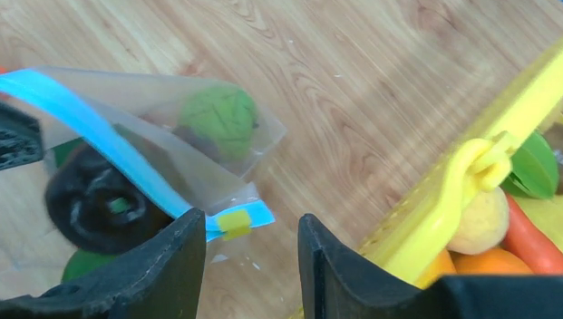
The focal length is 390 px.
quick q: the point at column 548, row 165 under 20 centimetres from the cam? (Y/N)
N.

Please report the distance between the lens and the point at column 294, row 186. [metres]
About 0.389 metres.

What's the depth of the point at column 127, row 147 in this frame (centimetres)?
About 14.6 centimetres.

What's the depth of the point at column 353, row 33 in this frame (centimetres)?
About 44.6 centimetres.

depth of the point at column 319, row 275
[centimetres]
About 8.5 centimetres.

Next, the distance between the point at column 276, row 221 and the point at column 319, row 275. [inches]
About 11.6 inches.

